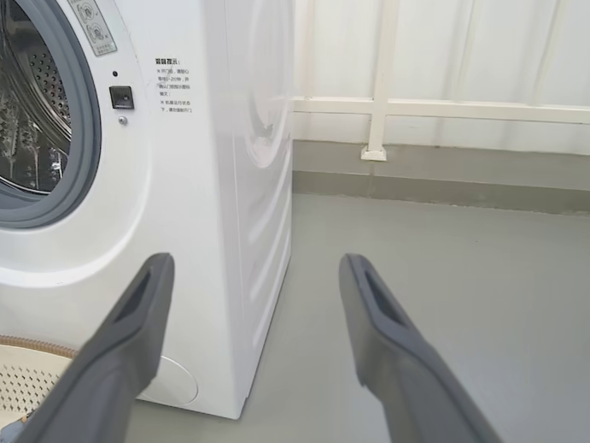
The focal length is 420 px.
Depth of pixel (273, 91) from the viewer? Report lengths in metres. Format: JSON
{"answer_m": 0.553}
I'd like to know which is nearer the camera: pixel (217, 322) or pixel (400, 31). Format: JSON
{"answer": "pixel (217, 322)"}
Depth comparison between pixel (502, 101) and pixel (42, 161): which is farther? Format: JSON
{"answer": "pixel (502, 101)"}
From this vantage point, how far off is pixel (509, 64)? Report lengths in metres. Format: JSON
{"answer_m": 1.118}
